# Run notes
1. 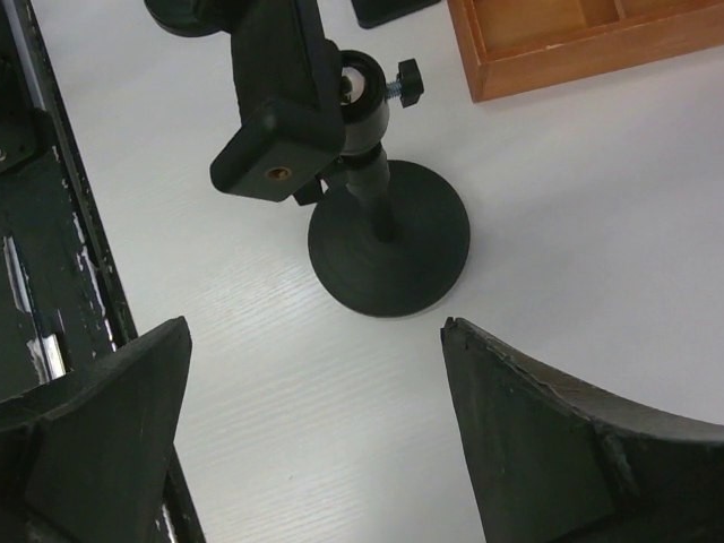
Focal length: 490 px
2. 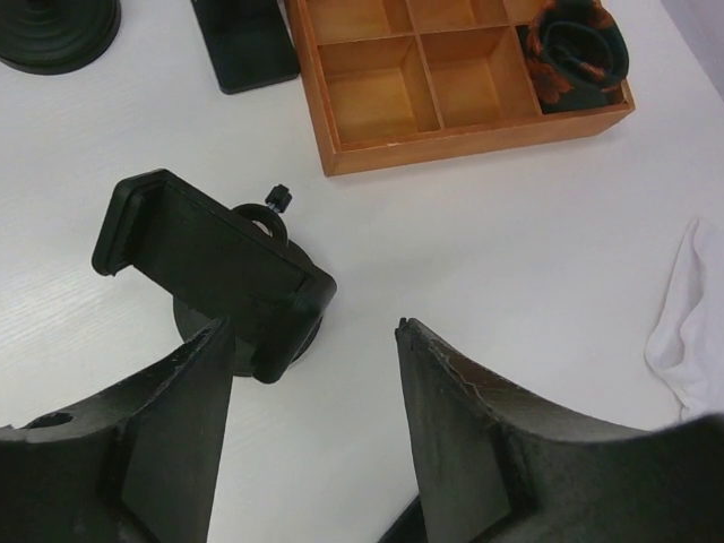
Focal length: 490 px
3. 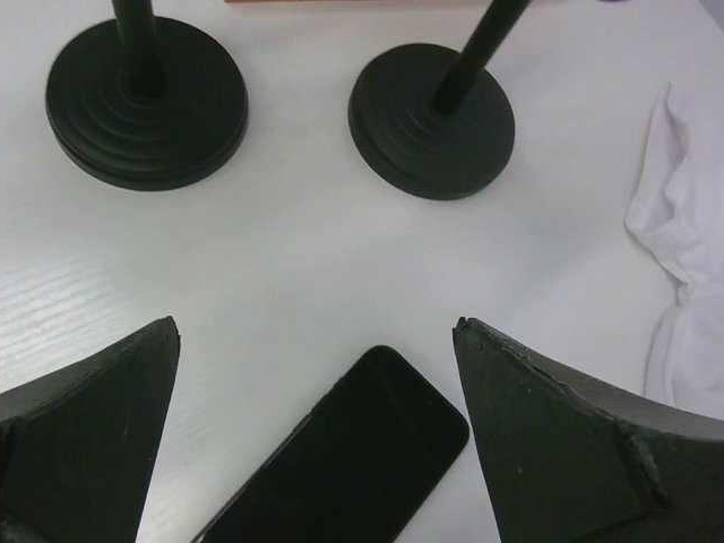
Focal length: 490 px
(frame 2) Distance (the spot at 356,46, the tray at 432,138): 9cm
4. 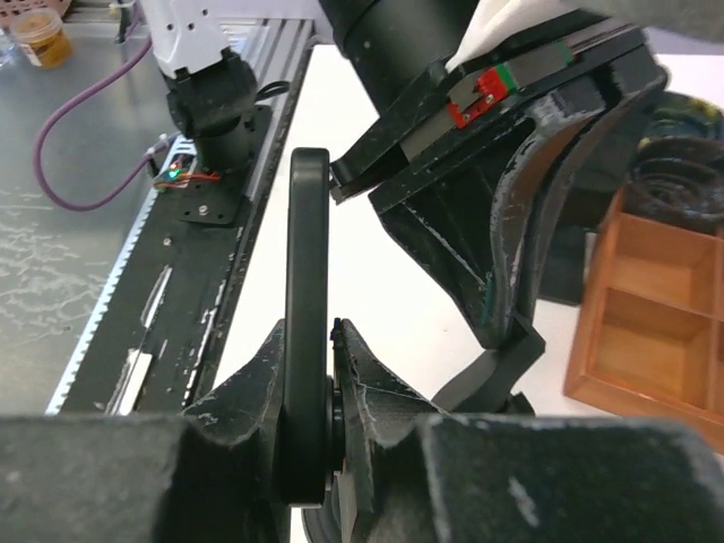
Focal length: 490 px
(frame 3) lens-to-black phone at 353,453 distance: 24cm
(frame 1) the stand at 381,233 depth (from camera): 33cm
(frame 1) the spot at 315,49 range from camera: 13cm
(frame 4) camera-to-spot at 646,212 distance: 47cm
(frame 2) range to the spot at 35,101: 36cm
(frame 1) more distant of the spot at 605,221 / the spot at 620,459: the spot at 605,221
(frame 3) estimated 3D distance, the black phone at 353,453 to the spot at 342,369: 4cm
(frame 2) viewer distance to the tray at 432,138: 38cm
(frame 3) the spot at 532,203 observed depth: 33cm
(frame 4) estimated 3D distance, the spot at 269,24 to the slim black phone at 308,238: 77cm
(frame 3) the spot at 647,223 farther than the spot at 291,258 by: 7cm
